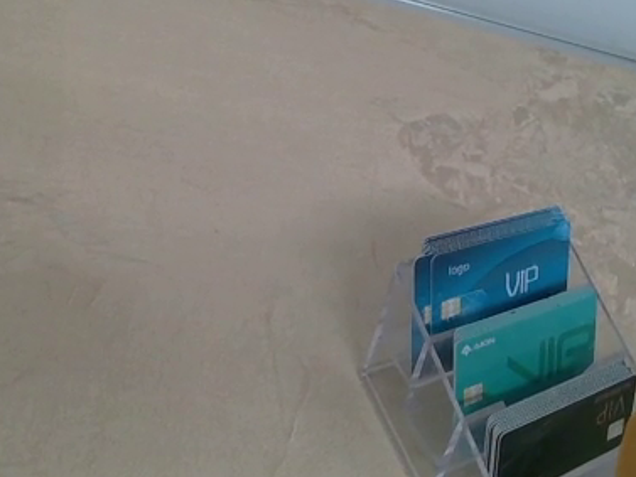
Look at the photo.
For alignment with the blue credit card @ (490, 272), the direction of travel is right.
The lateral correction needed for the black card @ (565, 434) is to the right.
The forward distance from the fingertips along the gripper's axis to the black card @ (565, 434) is 0.14 m.
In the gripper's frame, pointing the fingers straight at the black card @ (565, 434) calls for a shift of 0.12 m to the right and 0.14 m down.
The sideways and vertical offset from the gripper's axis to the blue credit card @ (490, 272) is 0.09 m to the right and 0.08 m down.
